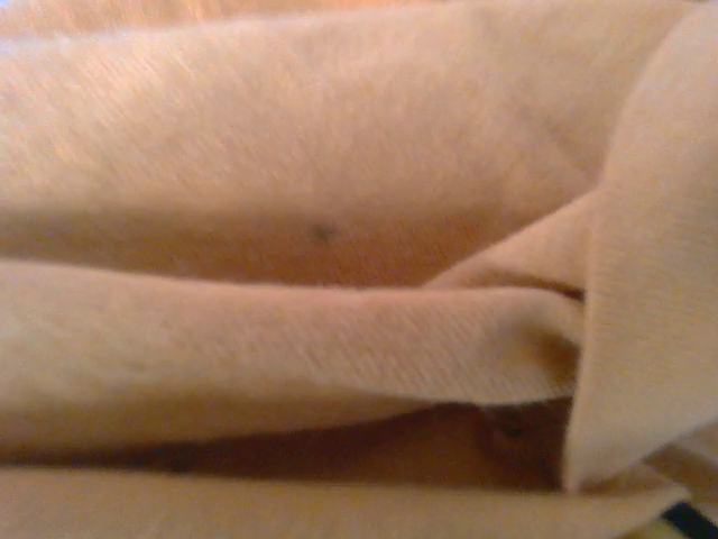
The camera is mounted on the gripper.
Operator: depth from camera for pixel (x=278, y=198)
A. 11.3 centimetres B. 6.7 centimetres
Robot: A.
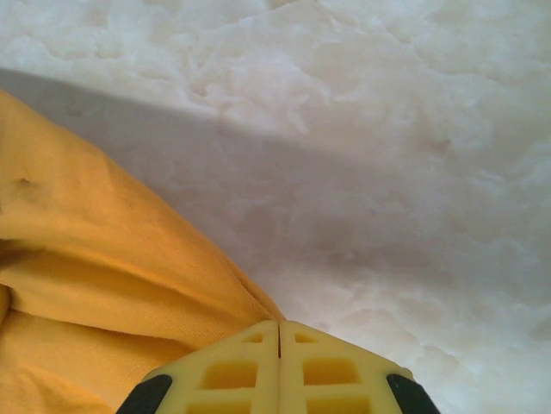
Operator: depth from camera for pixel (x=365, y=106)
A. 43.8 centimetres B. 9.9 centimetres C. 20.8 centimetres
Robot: C.
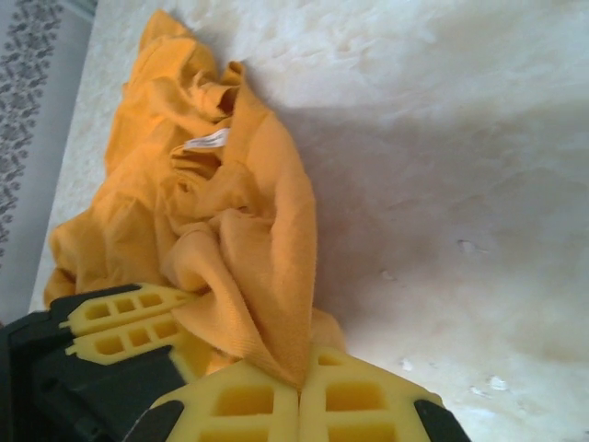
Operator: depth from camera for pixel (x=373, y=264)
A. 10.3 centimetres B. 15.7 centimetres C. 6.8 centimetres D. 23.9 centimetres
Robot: D.
